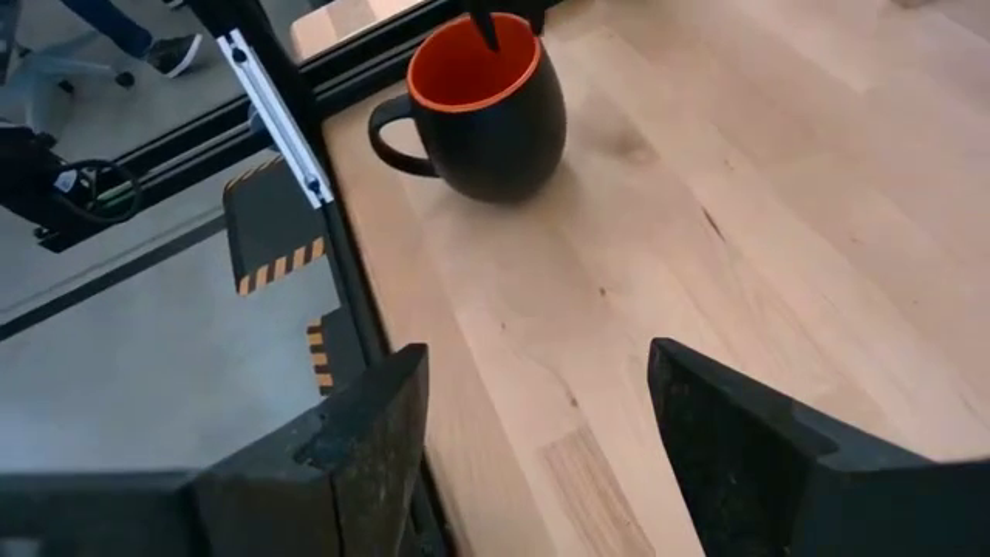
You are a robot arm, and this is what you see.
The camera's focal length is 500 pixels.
Would the fingers be to the right of the handle in this picture? (yes/no)
Answer:
Yes
As the camera sees it, how much left or right, up or down, and forward or back does the round black ceramic mug seen at (483, 141) need to travel to get to the handle seen at (393, 109)? (Unit: mm) Positive means right and up and forward.
Answer:
(-60, 29, 26)
